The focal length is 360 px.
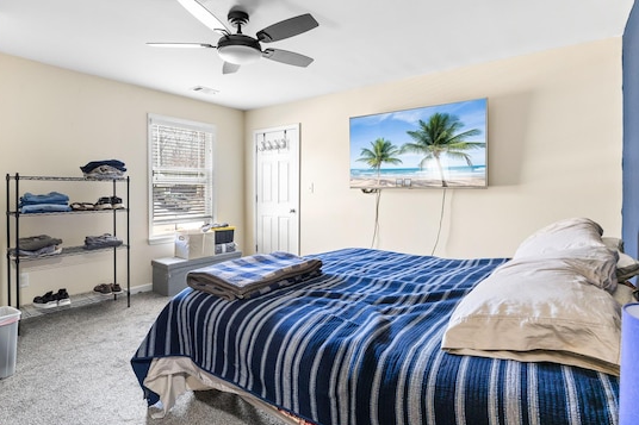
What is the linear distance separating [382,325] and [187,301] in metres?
1.05

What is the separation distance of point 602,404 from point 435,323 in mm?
600

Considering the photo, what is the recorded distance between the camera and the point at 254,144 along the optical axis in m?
5.44

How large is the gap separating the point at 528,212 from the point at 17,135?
4866 millimetres

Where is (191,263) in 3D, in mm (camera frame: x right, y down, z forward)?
(-1572, 621, 4374)

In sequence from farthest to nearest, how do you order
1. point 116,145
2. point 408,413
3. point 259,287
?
point 116,145 → point 259,287 → point 408,413

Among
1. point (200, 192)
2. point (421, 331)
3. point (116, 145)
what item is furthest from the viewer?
point (200, 192)

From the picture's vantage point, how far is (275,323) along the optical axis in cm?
156

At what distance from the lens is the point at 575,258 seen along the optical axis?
1.43m

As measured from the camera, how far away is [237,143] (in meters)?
5.48

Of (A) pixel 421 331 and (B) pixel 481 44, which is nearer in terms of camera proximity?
(A) pixel 421 331

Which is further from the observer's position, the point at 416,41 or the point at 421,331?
the point at 416,41

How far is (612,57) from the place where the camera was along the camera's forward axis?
298 centimetres

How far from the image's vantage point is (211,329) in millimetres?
1748

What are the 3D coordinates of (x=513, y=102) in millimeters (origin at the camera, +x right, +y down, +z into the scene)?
(1829, -1044, 3420)

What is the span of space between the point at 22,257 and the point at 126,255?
1.15 metres

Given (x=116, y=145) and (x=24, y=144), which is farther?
(x=116, y=145)

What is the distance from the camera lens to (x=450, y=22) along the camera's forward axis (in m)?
2.66

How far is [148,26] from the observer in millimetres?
2636

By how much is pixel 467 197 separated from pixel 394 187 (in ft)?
2.56

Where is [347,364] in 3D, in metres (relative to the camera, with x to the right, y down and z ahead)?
(0.10, 0.53, 1.28)

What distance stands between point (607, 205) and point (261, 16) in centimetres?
319

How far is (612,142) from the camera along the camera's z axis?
9.92ft
